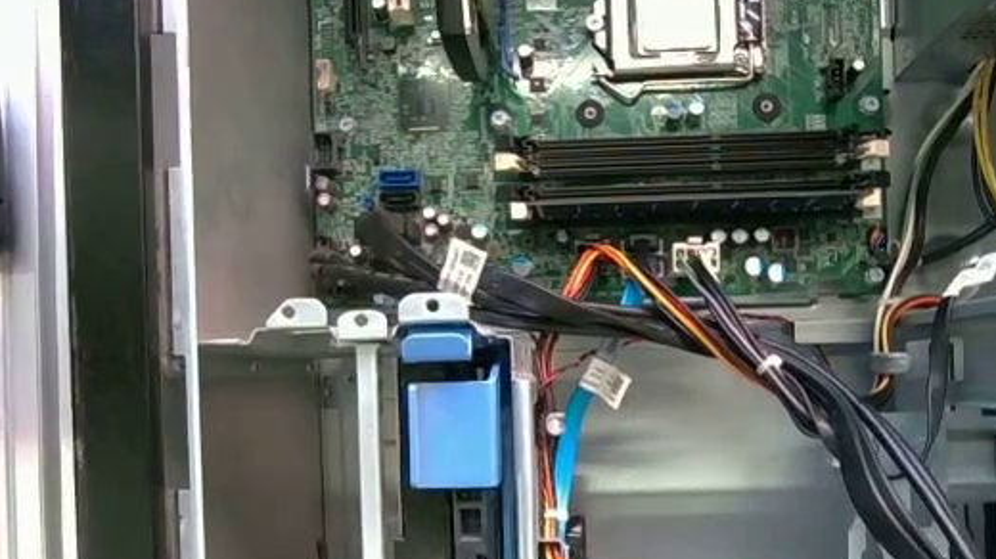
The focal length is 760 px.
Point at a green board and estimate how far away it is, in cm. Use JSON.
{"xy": [393, 106], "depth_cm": 32.9}
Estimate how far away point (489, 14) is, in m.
0.285
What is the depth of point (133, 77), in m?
0.172
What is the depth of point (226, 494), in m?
0.245
